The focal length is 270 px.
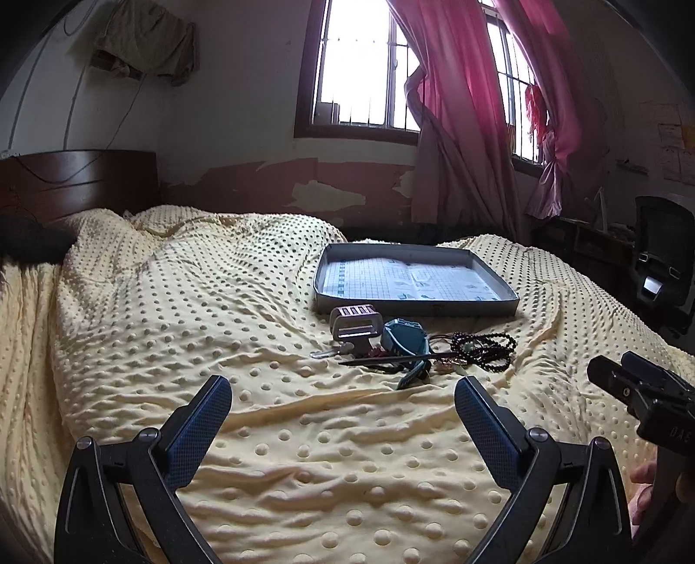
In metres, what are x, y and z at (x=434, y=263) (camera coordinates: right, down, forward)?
(0.212, -0.089, 0.594)

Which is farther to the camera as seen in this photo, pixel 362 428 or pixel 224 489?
pixel 362 428

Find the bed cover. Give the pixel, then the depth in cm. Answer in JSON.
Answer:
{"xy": [183, 313], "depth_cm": 28.4}

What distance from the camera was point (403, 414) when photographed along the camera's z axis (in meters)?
0.207

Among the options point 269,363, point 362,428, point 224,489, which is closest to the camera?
point 224,489

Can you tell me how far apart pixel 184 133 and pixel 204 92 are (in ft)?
0.906

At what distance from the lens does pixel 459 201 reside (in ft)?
4.035

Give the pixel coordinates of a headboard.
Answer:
(83,182)

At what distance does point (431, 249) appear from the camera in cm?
59.4

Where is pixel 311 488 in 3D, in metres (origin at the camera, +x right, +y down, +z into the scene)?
(-0.020, 0.115, 0.136)

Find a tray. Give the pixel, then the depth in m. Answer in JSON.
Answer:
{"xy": [415, 304], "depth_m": 0.384}

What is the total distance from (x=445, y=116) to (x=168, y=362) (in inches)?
60.52

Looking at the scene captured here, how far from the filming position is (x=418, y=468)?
15.4cm

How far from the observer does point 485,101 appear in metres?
0.916

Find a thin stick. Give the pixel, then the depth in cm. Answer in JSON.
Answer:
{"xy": [382, 359], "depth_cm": 27.5}

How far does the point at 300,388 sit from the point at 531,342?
31.2cm

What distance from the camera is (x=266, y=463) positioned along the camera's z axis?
0.149 meters

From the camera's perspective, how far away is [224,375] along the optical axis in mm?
220

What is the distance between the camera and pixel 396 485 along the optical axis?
13.6 cm

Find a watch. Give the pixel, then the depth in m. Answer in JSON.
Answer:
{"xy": [402, 341], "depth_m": 0.310}

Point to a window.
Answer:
(361, 65)

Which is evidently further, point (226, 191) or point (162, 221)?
point (226, 191)

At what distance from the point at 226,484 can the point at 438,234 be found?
137.5cm
